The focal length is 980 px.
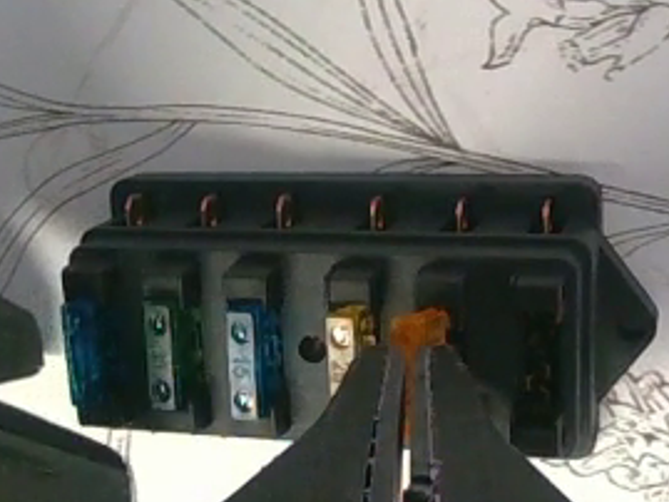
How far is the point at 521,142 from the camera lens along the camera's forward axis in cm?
17.7

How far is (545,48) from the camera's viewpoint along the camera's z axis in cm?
17.2

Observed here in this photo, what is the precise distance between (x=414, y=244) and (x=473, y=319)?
0.63 inches

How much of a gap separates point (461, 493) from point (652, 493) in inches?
4.42

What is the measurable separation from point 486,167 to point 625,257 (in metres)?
0.03

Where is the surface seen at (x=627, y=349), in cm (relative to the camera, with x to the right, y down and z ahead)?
(5.4, 1.8, 17.5)

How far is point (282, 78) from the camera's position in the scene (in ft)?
0.62

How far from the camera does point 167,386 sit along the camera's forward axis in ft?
0.56

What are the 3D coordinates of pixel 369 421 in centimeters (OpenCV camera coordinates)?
(0.4, 1.9, 10.8)

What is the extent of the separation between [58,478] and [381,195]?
72 mm

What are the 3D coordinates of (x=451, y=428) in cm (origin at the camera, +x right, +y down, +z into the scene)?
(1.3, 1.9, 10.6)

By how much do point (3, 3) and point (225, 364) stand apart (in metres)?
0.09

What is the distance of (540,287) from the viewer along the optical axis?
6.01 inches

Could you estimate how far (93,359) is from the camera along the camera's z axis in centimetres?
17.4

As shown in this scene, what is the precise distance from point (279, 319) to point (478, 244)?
0.04 metres

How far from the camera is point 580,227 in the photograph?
0.551 ft

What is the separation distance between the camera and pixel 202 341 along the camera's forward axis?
0.17 metres

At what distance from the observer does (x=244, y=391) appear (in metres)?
0.17
